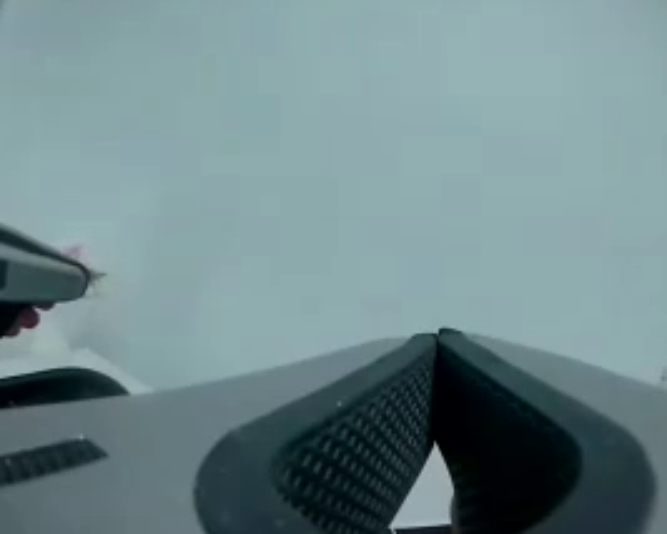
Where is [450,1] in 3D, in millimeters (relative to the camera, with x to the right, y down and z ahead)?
(388, -957, 1099)

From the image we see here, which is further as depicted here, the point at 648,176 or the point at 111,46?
the point at 111,46

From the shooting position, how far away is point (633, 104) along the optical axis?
1.08 meters

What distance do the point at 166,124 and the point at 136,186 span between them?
235mm

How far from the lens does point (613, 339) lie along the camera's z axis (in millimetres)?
1214

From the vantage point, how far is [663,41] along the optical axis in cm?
101.5

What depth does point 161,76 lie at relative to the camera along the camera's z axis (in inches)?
48.62

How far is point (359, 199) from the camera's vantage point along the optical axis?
4.015 feet

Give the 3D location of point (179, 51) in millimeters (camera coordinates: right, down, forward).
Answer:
(-593, -719, 1219)

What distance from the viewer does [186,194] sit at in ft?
4.18

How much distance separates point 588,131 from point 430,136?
621 mm

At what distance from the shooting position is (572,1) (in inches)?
40.97

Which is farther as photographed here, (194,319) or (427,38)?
(194,319)

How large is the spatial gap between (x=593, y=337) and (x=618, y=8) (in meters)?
1.38

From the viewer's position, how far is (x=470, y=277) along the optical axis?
1.23 meters

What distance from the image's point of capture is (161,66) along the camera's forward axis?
123.1 centimetres

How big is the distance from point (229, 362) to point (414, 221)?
0.77 m

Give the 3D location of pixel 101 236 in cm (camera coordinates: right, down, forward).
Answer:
(-81.7, -6.5, 132.3)

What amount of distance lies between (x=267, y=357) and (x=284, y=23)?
1131 mm

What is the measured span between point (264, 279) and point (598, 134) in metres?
1.30

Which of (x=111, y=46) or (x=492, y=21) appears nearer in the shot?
(x=492, y=21)
